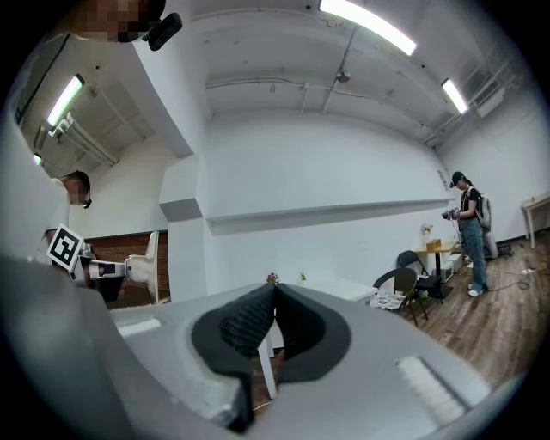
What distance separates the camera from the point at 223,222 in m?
1.32

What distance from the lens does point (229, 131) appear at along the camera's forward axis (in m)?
1.46

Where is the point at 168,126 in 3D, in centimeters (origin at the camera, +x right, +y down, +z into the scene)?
(-89.8, -76.6, 75.7)

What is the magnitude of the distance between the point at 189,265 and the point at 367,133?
306.2 centimetres

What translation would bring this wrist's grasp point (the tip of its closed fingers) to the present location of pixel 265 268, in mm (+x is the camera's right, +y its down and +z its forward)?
(-97, 443, 1126)

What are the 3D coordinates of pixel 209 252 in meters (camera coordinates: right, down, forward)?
(-0.653, 0.328, 1.156)

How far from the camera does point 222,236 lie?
1281 mm

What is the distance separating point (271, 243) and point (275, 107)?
197.5 centimetres

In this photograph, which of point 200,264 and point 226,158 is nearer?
point 200,264

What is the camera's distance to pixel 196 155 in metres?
1.13

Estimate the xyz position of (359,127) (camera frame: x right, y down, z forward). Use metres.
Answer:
(1.415, -1.550, 1.716)

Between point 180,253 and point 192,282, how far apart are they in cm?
28.7

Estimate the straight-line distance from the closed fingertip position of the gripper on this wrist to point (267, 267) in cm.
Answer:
121.3

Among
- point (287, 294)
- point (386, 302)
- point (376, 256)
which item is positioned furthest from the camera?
point (376, 256)

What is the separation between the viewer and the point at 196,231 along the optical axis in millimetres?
1093

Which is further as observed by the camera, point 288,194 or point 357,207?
point 357,207

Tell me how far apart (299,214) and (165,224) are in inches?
58.36

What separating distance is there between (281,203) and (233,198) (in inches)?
18.62

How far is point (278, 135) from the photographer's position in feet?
4.88

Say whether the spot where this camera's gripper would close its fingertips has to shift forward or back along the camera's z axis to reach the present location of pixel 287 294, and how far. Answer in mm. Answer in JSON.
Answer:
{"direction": "back", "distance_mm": 18}

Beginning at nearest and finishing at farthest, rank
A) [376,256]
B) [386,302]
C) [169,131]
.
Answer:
[169,131] → [386,302] → [376,256]

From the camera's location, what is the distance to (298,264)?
126.4cm

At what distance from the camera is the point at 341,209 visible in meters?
1.46

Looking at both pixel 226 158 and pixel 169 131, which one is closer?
pixel 169 131

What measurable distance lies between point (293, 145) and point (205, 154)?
1063mm

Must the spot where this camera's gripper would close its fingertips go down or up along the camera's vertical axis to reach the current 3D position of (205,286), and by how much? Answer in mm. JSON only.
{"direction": "down", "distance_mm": 542}

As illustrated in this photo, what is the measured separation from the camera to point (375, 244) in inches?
54.14
